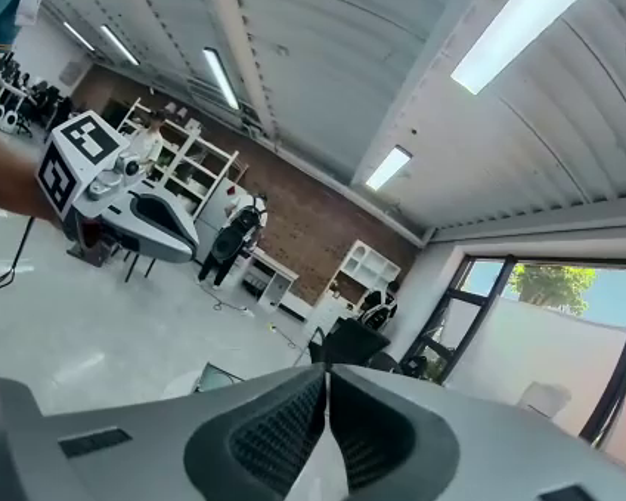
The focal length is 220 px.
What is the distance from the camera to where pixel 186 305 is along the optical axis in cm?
293.5

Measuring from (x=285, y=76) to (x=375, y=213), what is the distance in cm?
333.7

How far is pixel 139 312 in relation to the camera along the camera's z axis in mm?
2140

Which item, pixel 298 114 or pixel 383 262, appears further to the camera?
pixel 383 262

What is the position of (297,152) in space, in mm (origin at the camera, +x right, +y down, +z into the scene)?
(-378, -2301, 5022)

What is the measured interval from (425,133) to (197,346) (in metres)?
3.814

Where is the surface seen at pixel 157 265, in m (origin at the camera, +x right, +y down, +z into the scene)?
(-2.673, 0.249, 3.416)

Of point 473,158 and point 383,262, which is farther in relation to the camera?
point 383,262

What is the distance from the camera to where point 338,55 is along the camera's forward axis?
214.0 centimetres

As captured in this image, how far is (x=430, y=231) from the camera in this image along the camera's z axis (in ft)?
16.054

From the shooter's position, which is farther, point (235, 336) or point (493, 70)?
point (235, 336)

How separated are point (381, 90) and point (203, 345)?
3.710m

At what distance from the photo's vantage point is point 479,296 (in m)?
3.086

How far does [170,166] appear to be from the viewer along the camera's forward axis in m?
4.635

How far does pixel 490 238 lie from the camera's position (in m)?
3.053

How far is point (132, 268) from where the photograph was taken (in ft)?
8.075

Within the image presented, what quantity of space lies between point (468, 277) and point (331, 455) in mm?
3709

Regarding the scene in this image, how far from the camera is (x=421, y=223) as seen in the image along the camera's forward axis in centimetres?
489.7

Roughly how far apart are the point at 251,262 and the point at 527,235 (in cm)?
517.5

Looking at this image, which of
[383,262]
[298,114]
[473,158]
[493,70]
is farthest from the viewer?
[383,262]

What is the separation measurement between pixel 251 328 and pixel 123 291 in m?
1.923

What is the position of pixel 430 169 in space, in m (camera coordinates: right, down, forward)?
(1.800, -1.261, 3.074)

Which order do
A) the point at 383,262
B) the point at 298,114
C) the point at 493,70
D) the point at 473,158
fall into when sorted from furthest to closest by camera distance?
the point at 383,262
the point at 298,114
the point at 473,158
the point at 493,70
